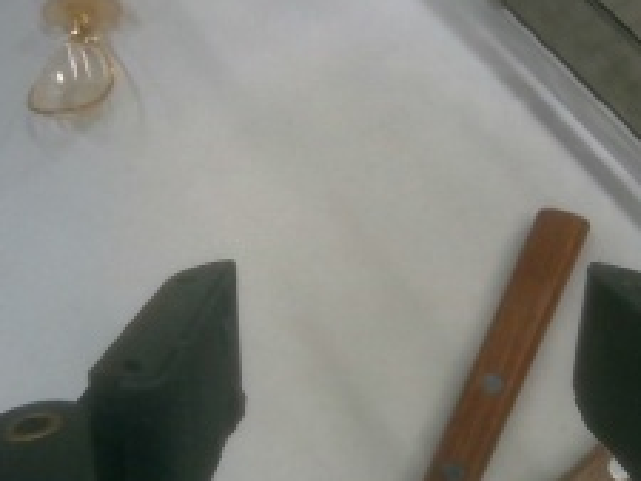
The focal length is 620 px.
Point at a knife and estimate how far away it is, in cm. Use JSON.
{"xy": [542, 268], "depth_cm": 18.5}
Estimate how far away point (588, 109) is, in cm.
22.1
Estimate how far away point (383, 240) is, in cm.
19.9
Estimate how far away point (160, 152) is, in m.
0.208
